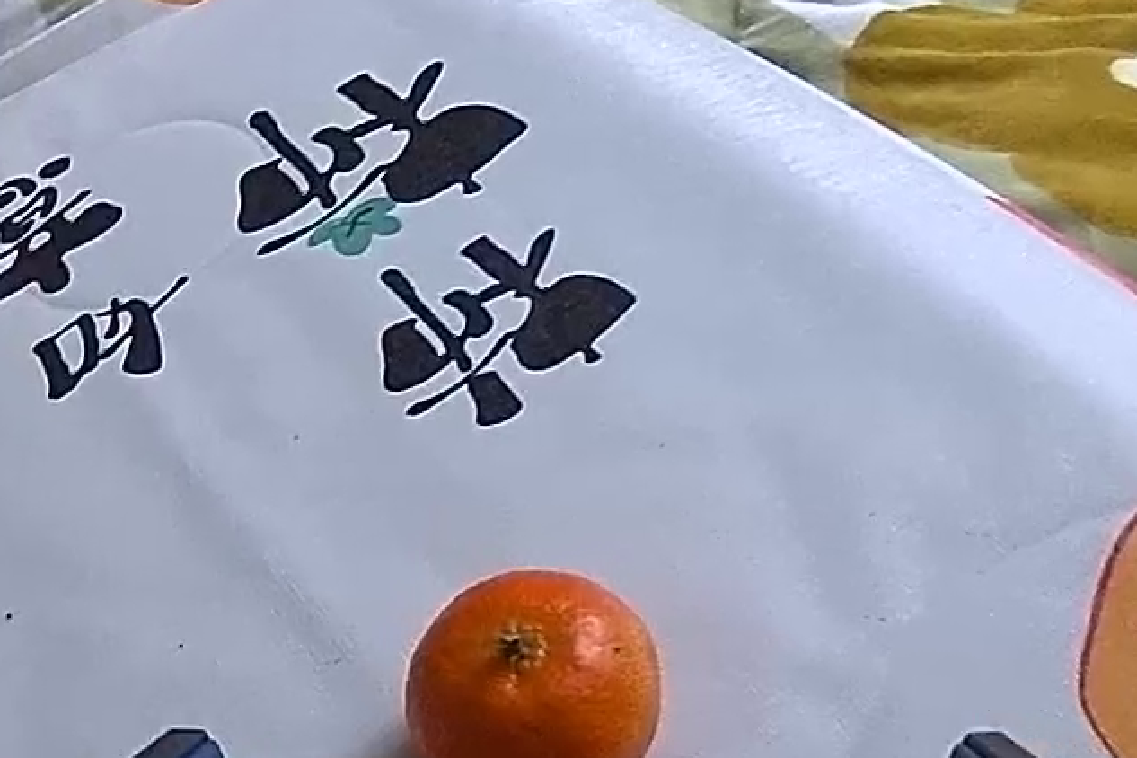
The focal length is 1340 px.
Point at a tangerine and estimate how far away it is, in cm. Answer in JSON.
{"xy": [534, 688], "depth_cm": 18.7}
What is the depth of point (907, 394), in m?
0.247
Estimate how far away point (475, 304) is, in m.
0.279
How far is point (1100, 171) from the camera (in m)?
0.525
